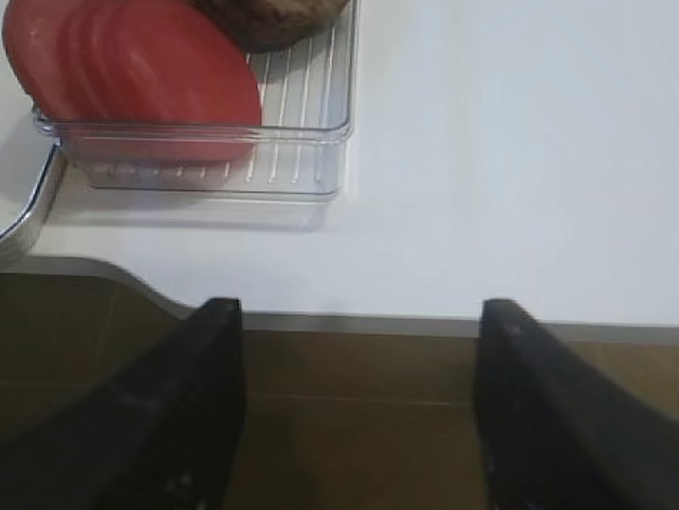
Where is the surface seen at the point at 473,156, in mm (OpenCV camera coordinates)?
(66, -49, 340)

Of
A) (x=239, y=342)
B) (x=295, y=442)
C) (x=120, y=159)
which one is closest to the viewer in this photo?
(x=239, y=342)

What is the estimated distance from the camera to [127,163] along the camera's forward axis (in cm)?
31.6

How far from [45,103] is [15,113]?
77 millimetres

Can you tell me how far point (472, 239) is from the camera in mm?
315

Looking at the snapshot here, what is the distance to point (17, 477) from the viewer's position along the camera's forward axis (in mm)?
66

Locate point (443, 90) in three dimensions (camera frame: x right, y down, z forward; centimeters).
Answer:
(5.5, -8.7, 36.4)

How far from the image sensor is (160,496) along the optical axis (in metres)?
0.080

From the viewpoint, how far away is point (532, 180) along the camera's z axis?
331 millimetres

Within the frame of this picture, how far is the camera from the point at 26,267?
32.2cm

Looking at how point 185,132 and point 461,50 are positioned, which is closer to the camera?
point 185,132

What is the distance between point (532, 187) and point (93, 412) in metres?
0.279

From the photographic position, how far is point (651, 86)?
36.2 centimetres

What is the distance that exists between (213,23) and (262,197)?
96 millimetres

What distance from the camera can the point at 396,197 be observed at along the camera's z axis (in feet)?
1.074

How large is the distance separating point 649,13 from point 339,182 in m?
0.216

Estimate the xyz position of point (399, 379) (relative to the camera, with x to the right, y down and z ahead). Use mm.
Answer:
(96, 197, 1122)

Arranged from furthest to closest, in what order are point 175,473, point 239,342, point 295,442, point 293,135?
point 295,442, point 293,135, point 239,342, point 175,473

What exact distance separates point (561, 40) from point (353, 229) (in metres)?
0.172

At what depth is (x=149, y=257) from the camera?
1.027 feet

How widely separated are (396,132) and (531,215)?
3.12 inches

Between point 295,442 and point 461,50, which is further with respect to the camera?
point 295,442

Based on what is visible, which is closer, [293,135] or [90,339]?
[293,135]
